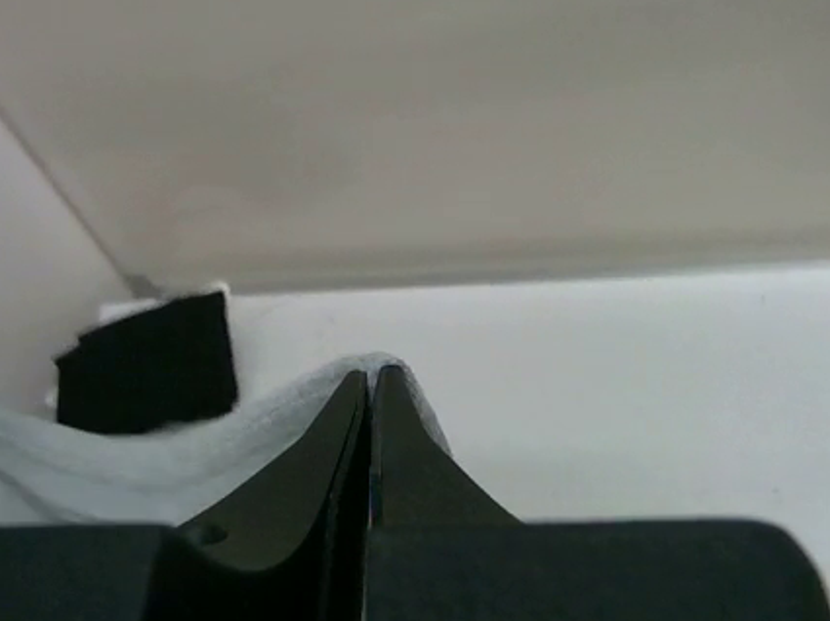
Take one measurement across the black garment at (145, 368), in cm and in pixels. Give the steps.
Actual span ≈ 19.9 cm
Opposite edges: (58, 386), (231, 351)
Apparent span = √((231 − 58)² + (386 − 351)²) = 177 px
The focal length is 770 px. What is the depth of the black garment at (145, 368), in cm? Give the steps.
Distance = focal length × actual span / apparent span = 770 × 19.9 / 177 = 86.6 cm
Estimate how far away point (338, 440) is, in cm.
10.6
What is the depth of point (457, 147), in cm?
76.9
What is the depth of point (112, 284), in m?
1.10
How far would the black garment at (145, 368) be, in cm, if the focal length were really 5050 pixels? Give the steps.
Distance = focal length × actual span / apparent span = 5050 × 19.9 / 177 = 567.8 cm
